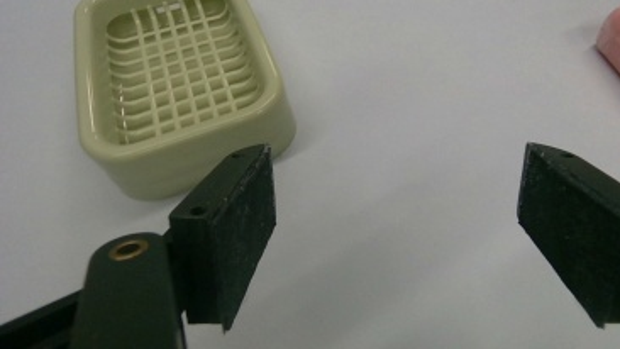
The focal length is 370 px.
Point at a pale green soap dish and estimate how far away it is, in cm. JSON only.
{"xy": [183, 102], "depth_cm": 17.6}
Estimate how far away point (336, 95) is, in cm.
20.1
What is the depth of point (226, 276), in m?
0.070
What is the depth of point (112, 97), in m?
0.171
